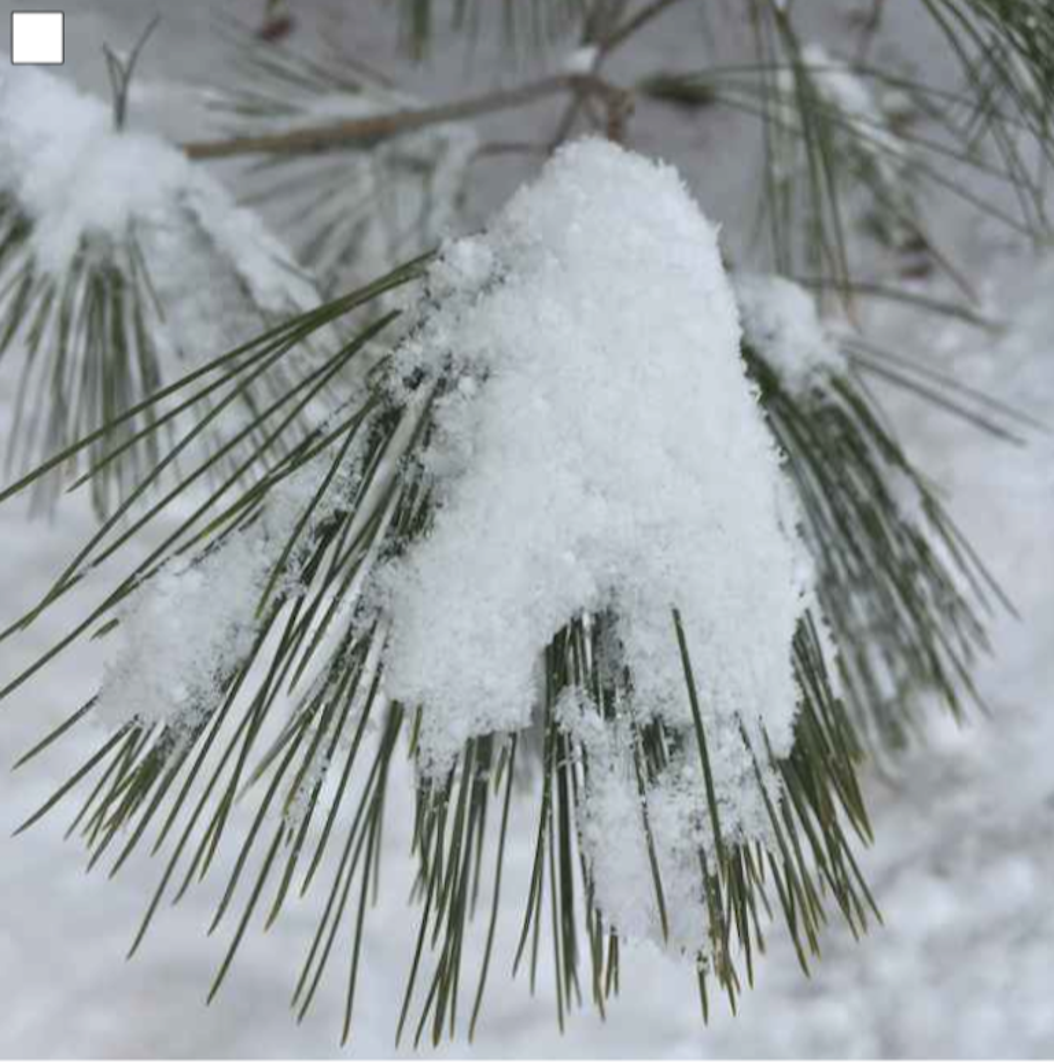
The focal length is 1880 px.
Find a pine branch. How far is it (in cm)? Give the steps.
Pixel: (405, 120)
Edges: (191, 157), (619, 91)
Size in pixels = sqrt((619 - 191)**2 + (157 - 91)**2) = 433 px
Physical size ~ 7.0 cm
Distance from the camera = focal length * physical size / size in pixels = 1880 * 7.0 / 433 = 30.4 cm
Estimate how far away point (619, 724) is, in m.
0.205
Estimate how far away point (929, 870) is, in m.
0.363
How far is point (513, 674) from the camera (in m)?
0.201
